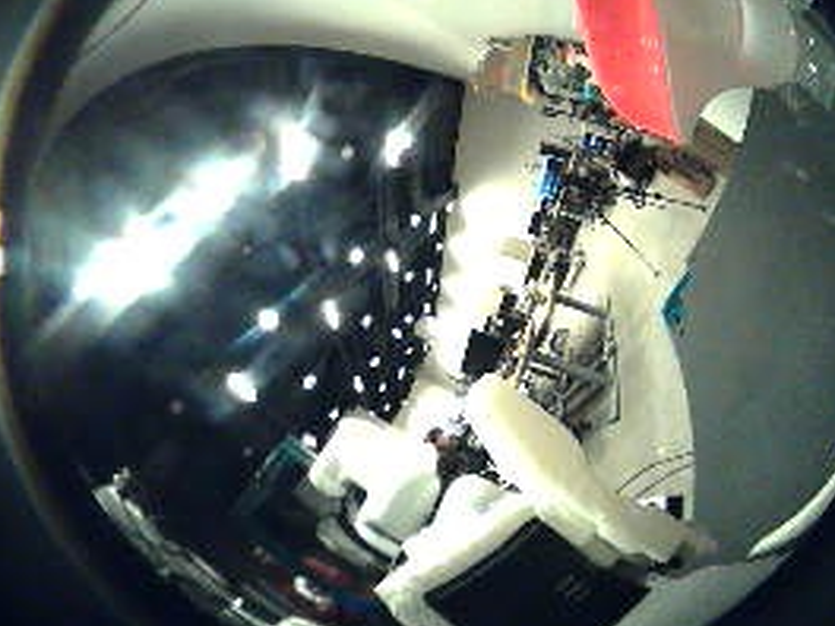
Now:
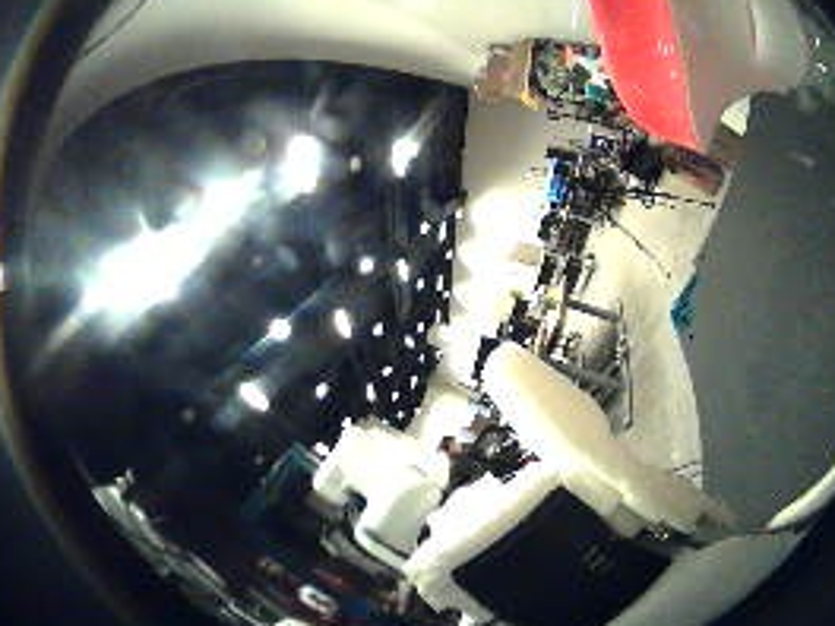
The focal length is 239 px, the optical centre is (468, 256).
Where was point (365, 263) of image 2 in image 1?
[355, 255]
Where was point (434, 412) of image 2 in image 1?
[421, 404]
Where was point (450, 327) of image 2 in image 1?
[438, 320]
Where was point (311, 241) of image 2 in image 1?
[302, 232]
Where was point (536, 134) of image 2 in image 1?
[531, 130]
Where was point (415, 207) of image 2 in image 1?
[407, 199]
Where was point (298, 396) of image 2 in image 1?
[287, 388]
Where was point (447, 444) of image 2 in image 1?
[434, 436]
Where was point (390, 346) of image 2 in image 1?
[378, 337]
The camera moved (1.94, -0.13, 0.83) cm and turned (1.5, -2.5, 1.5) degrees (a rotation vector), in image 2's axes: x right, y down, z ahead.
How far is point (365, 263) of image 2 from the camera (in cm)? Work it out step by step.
In image 1: (355, 255)
Lens distortion: small
With the camera's turn undone = (355, 255) rotated by (-1.5, 2.5, -1.5) degrees = (368, 264)
Shift in x = 368 − 365 = 3 px, too small to triangulate
Depth ≈ 369.6 cm
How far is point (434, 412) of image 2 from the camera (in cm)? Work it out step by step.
In image 1: (421, 404)
Lens distortion: too large to triangulate
Depth ≈ 581.9 cm
